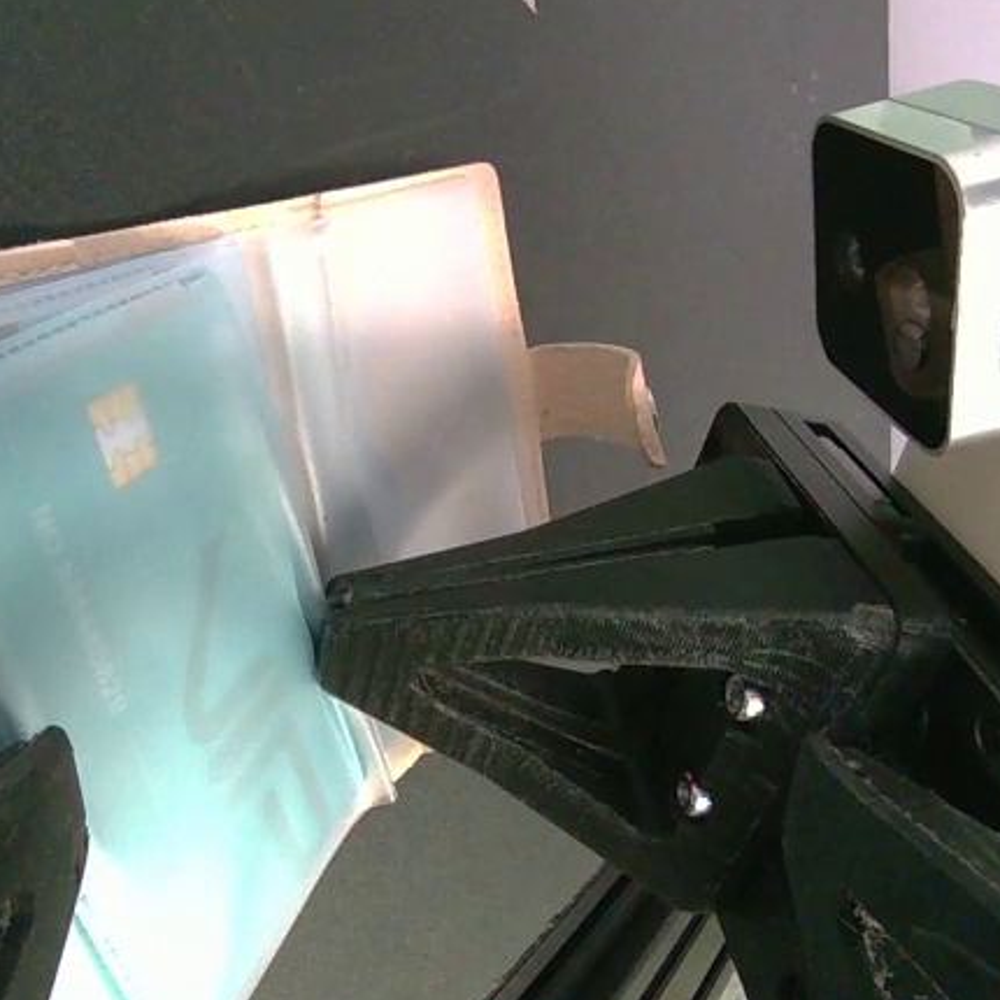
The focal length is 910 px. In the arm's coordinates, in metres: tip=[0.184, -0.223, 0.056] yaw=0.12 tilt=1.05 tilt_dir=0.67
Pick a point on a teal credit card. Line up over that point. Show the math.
Teal credit card: pixel (80, 482)
Spot straight below the gripper: (168, 730)
Offset right in the image: about -0.013 m
Offset up in the image: about 0.033 m
Image right, in the arm's axes = (cos(yaw), sin(yaw)) = (cos(0.12), sin(0.12)) = (0.993, 0.120)
Image up, in the arm's axes = (-sin(yaw), cos(yaw)) = (-0.120, 0.993)
Move = offset right * image right + offset up * image up = -0.013 * (0.993, 0.120) + 0.033 * (-0.120, 0.993) = (-0.017, 0.031) m
Goal = tip + move = (0.184, -0.223) + (-0.017, 0.031) = (0.167, -0.192) m
Length of the move = sqrt((-0.017)^2 + 0.031^2) = 0.035 m
Lined up to begin with (within 0.02 m)? 0.035 >= 0.02, so no
